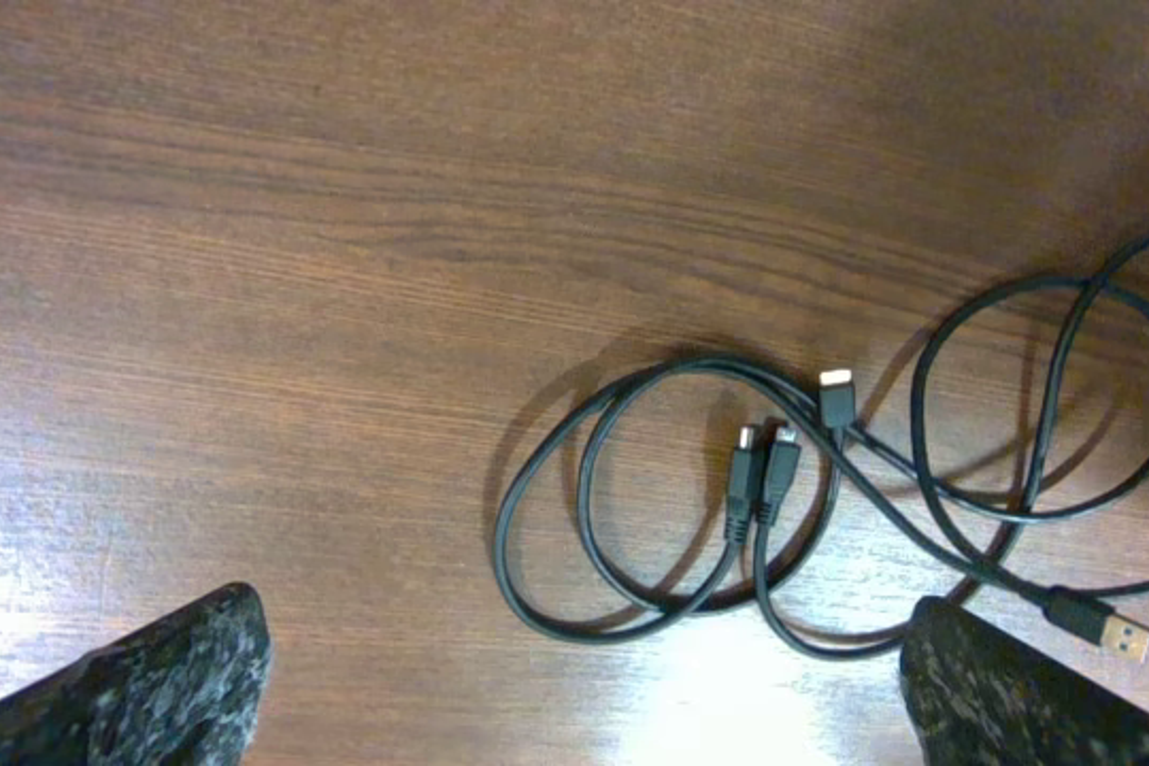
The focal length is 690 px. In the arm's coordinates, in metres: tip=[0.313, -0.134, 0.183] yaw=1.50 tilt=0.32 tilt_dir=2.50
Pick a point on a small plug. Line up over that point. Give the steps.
Small plug: pixel (784, 454)
Spot straight below the gripper: (511, 379)
Error right in the image ~ 0.117 m
Error up in the image ~ -0.034 m
Image right, in the arm's axes = (cos(yaw), sin(yaw)) = (cos(1.50), sin(1.50)) = (0.071, 0.997)
Image up, in the arm's axes = (-sin(yaw), cos(yaw)) = (-0.997, 0.071)
Move = error right * image right + error up * image up = 0.117 * (0.071, 0.997) + (-0.034) * (-0.997, 0.071) = (0.042, 0.114) m
Target = tip + move = (0.313, -0.134) + (0.042, 0.114) = (0.355, -0.020) m
Length of the move = sqrt(0.042**2 + 0.114**2) = 0.121 m
Lined up before moving (within 0.02 m)? 0.121 >= 0.02, so no
